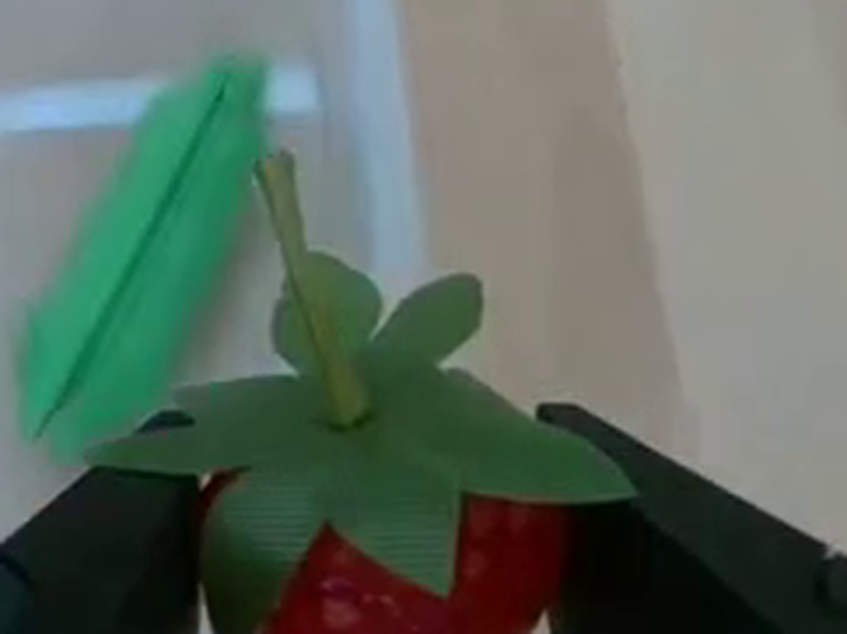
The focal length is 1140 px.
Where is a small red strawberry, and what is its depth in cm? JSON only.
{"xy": [386, 488], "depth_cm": 8.4}
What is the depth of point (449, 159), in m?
0.254
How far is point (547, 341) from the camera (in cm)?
23.9
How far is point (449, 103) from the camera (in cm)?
25.8
